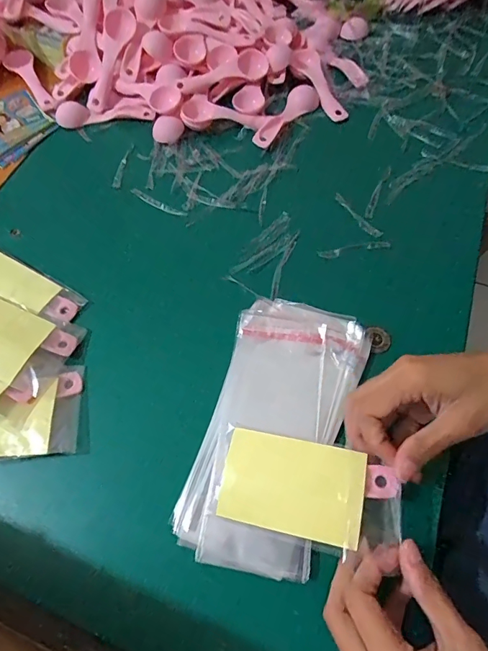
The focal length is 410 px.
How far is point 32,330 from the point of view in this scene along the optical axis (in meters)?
0.336

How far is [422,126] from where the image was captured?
0.439 metres

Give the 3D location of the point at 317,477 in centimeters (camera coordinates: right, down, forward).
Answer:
(4.9, 10.1, 27.1)

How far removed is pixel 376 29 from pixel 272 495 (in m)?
0.568

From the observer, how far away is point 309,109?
478mm

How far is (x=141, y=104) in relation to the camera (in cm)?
46.8

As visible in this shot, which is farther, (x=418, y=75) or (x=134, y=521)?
(x=418, y=75)

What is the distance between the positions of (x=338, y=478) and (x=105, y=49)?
1.670 feet

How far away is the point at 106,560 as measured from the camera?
27.9 cm

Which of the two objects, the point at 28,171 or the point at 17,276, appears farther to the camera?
the point at 28,171

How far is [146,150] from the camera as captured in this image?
0.449m

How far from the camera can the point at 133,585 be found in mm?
273

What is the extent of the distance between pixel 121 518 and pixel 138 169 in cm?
33.8

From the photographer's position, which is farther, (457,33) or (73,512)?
(457,33)

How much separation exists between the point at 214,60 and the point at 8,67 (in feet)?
0.824

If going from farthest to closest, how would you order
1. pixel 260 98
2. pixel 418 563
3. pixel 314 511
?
pixel 260 98 > pixel 314 511 > pixel 418 563

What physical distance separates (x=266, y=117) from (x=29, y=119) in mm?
273

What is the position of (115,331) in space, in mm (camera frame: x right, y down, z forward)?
(-112, 5, 357)

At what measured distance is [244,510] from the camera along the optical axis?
0.269 meters

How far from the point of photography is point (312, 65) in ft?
1.603

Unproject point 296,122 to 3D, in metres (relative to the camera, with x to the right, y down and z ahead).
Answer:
(0.059, -0.229, 0.460)

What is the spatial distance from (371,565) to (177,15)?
57.7cm

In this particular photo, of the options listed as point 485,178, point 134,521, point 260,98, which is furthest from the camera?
point 260,98
